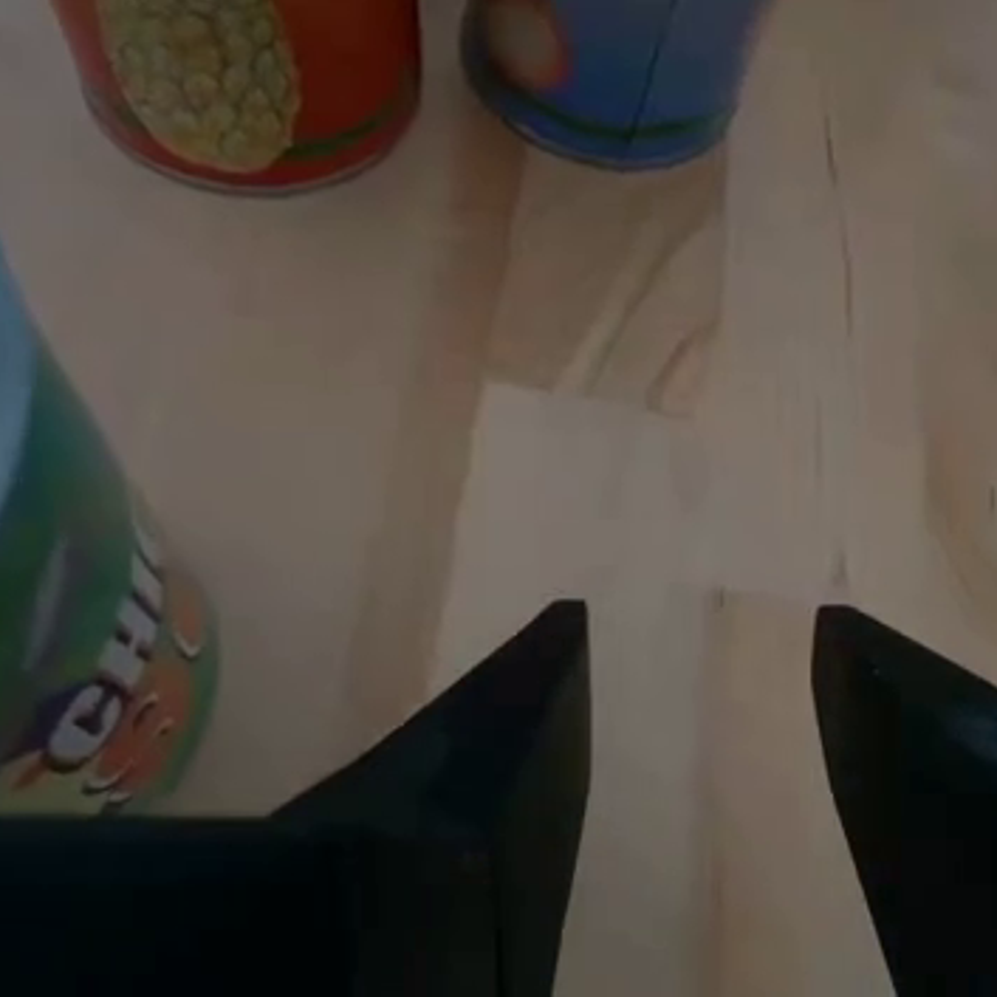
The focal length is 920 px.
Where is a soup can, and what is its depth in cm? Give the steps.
Position in the image: (249, 77)
Edges: (83, 86), (416, 86)
Apparent size = 416 - 83 = 333 px
True size ≈ 6.1 cm
Depth = focal length * true size / apparent size = 920 * 6.1 / 333 = 16.9 cm
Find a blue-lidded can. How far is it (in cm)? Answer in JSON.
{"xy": [608, 60], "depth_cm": 18.3}
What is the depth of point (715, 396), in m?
0.189
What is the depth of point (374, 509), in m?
0.163
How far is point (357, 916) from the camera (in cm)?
3.6
